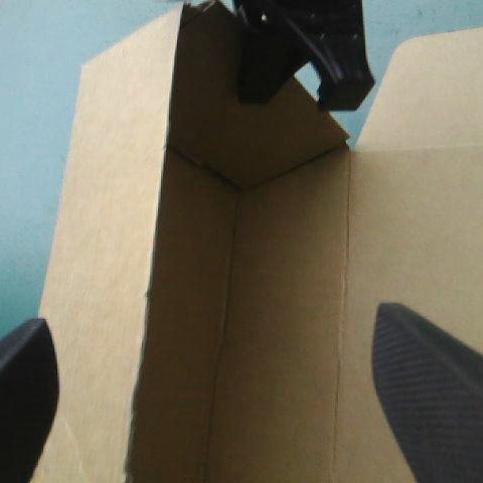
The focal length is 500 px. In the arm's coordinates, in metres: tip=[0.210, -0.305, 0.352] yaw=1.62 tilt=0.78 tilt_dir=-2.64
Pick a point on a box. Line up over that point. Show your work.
Box: pixel (231, 247)
Where the gripper would land: (365, 367)
Error right in the image ≈ -0.099 m
Error up in the image ≈ 0.105 m
Image right, in the arm's axes = (cos(yaw), sin(yaw)) = (cos(1.62), sin(1.62)) = (-0.049, 0.999)
Image up, in the arm's axes = (-sin(yaw), cos(yaw)) = (-0.999, -0.049)
Move = error right × image right + error up × image up = -0.099 × (-0.049, 0.999) + 0.105 × (-0.999, -0.049) = (-0.100, -0.104) m
New position = tip + move = (0.210, -0.305) + (-0.100, -0.104) = (0.110, -0.409) m
Distance to move = √((-0.100)² + (-0.104)²) = 0.144 m
Lined up before moving (within 0.02 m)? 0.144 ≥ 0.02, so no
